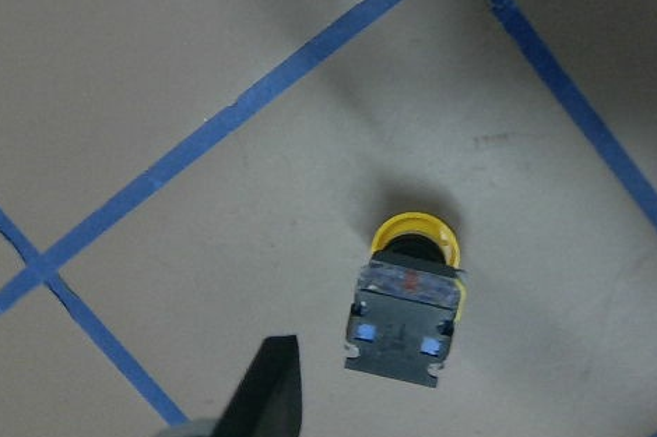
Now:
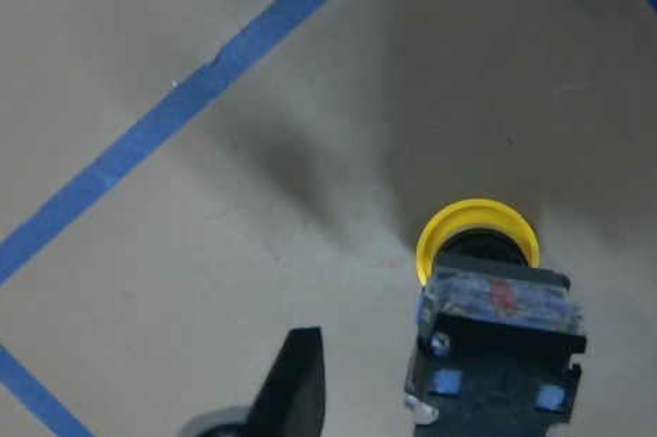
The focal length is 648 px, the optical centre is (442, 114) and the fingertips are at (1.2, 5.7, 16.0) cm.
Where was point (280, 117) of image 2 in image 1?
[278, 147]
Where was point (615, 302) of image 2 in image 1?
[513, 290]
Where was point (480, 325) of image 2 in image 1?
[389, 298]
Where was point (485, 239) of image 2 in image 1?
[416, 242]
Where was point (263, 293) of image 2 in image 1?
[262, 270]
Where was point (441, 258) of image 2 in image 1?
[377, 254]
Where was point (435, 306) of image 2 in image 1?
[363, 284]
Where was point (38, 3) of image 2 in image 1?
[114, 58]
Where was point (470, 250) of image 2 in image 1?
[401, 249]
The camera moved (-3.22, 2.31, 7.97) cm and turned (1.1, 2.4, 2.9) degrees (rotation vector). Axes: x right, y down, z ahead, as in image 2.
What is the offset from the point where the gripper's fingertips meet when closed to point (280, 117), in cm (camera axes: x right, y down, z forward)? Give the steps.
In image 1: (278, 147)
Lens distortion: small
Without the rotation = (278, 147) rotated by (-1.1, -2.4, -2.9) degrees = (251, 169)
Parallax in y = 169 - 117 = 52 px
Pixels from centre = 169 - 114 = 55 px
Depth = (focal length · move down - pixels from centre · move ahead) / parallax = (648 · 2.31 - 55 · 7.97) / 52 = (1496.88 - 438.35) / 52 = 1058.53 / 52 = 20.4 cm
Right of the camera = (x - centre x) · depth / focal length = (280 - 442) · 20.4 / 648 = -5.1 cm
Down from the camera = (y - centre y) · depth / focal length = (117 - 114) · 20.4 / 648 = 0.1 cm
From the fingertips = (right, down, depth) - fingertips = (-5.1, 0.1, 20.4) - (1.2, 5.7, 16.0) = (-6.3, -5.6, 4.4) cm
Between the fingers? no
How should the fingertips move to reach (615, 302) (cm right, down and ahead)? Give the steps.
In image 1: (513, 290)
Lens distortion: small
Without the rotation = (513, 290) rotated by (-1.1, -2.4, -2.9) degrees = (495, 300)
Parallax in x = 495 - 615 = -120 px
Pixels from centre = 495 - 442 = 53 px
Depth = (focal length · move right - pixels from centre · move ahead) / parallax = (648 · (-3.22) - 53 · 7.97) / (-120) = (-2086.56 - 422.41) / (-120) = -2508.97 / (-120) = 20.9 cm
Right of the camera = (x - centre x) · depth / focal length = (615 - 442) · 20.9 / 648 = 5.6 cm
Down from the camera = (y - centre y) · depth / focal length = (302 - 114) · 20.9 / 648 = 6.1 cm
From the fingertips = (right, down, depth) - fingertips = (5.6, 6.1, 20.9) - (1.2, 5.7, 16.0) = (4.4, 0.4, 4.9) cm
Between the fingers? no
